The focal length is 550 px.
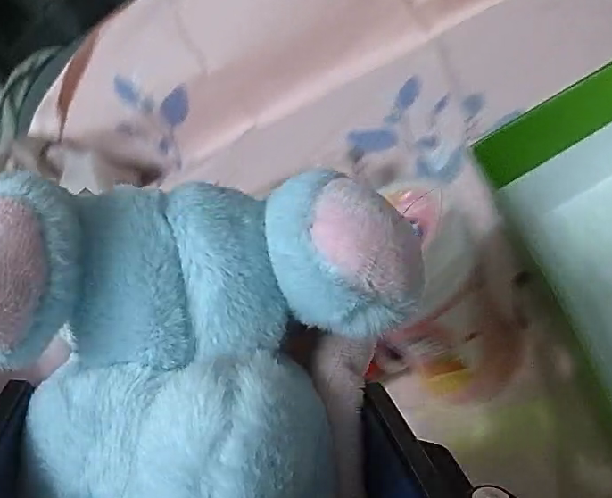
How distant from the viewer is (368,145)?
1.534ft

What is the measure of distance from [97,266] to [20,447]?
3.7cm

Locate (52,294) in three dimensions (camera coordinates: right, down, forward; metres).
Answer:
(-0.039, 0.007, 0.079)

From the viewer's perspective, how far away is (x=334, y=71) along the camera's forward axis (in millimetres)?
604

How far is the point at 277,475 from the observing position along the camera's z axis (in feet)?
0.265

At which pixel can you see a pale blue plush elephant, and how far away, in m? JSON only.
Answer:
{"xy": [182, 431], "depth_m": 0.079}

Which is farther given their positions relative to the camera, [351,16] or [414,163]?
[351,16]

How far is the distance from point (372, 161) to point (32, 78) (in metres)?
0.647

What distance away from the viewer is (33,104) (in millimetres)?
743

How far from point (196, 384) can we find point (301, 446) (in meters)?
0.020

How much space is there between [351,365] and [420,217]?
0.386ft

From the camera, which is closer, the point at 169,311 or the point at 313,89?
the point at 169,311

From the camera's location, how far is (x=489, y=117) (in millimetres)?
393

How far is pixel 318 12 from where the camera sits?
576 millimetres

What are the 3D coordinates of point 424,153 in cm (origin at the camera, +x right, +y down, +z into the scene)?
(9.2, -7.1, 41.2)

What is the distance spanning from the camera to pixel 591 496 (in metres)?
0.190

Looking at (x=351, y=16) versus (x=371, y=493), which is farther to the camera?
(x=351, y=16)

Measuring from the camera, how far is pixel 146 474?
7.7 cm
